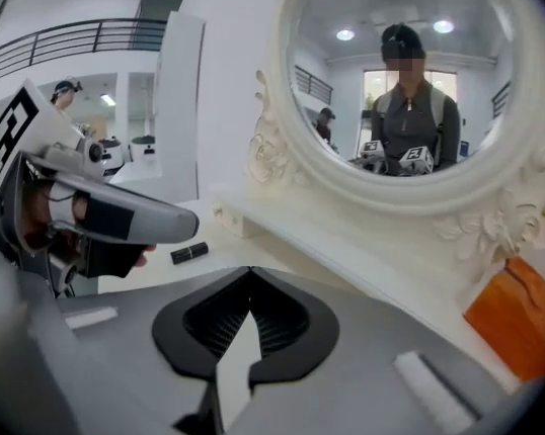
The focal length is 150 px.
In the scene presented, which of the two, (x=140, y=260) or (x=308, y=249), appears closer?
(x=140, y=260)

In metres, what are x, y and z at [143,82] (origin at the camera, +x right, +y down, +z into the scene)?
(-2.390, -2.503, 1.577)

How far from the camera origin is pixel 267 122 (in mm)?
340

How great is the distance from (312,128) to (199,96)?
917 mm

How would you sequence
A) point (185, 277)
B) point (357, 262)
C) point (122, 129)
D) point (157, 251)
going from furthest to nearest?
point (122, 129)
point (157, 251)
point (185, 277)
point (357, 262)

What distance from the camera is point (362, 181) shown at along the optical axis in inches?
8.80

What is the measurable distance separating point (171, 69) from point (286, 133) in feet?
3.27

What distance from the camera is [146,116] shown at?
197.8 centimetres

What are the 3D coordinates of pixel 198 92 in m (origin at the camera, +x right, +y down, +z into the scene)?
(-0.475, -0.816, 0.728)

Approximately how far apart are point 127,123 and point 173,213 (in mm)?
3398

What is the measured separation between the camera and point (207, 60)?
0.56m

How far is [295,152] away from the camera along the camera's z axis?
301mm

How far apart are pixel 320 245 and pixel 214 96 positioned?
0.82 m

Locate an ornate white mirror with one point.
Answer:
(417,75)

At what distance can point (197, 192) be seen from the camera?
1.06m

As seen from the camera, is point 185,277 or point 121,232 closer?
point 121,232

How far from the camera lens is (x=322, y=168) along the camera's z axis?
10.48 inches

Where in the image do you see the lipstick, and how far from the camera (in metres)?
[190,254], 0.270 metres

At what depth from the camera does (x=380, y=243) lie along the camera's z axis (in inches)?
9.18
